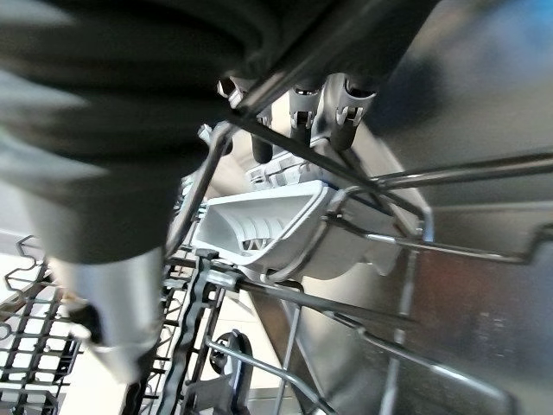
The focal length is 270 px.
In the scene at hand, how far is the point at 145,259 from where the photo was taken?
72 mm

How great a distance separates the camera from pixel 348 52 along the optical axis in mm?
72

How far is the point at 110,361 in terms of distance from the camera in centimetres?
9.2

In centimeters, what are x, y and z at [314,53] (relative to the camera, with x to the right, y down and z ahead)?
(1.2, -4.0, 6.6)

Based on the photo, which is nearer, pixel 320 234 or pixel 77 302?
pixel 77 302

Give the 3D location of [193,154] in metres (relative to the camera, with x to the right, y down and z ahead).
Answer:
(-0.016, -0.015, 0.063)

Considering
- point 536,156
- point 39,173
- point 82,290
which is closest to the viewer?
point 39,173

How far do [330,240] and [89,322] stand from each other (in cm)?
13.8

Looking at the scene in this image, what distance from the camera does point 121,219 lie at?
62mm

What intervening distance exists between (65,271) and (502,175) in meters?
0.21

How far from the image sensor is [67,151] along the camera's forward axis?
0.05m

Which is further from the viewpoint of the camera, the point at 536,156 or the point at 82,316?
the point at 536,156

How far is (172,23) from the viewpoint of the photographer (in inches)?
1.75

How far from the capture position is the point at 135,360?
0.328 feet

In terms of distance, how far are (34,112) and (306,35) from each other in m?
0.06

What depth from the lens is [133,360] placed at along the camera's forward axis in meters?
0.10

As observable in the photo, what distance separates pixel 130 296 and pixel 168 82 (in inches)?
2.23

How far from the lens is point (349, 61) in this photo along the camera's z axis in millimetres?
77

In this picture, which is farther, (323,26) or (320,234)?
(320,234)

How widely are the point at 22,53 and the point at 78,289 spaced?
5.4cm

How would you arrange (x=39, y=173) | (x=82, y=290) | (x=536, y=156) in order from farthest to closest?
(x=536, y=156), (x=82, y=290), (x=39, y=173)

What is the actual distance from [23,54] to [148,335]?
83 millimetres

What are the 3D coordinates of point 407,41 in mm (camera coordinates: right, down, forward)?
(39, -48, 75)
